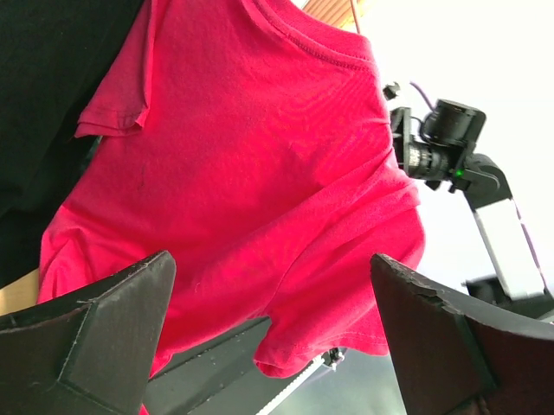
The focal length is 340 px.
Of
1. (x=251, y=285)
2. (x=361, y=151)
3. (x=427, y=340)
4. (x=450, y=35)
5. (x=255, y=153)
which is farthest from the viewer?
(x=450, y=35)

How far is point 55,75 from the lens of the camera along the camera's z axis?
30.2 cm

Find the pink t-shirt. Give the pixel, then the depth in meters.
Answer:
[260,173], 0.309 meters

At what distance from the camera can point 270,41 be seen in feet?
0.983

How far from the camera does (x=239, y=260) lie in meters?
0.289

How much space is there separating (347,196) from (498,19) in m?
0.813

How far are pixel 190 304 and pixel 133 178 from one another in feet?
0.500

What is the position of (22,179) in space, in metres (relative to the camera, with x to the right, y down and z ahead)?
(-0.260, -0.032, 0.338)

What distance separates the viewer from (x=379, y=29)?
923 mm

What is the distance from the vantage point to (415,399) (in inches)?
3.96

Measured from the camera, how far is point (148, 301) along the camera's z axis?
116 mm

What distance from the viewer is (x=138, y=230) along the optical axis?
14.45 inches

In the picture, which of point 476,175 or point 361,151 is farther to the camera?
point 476,175

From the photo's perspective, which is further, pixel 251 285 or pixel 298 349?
pixel 251 285

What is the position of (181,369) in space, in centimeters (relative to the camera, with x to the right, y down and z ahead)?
(-13.8, 22.7, 47.7)

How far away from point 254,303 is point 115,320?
20.1cm

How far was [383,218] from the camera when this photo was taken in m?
0.248
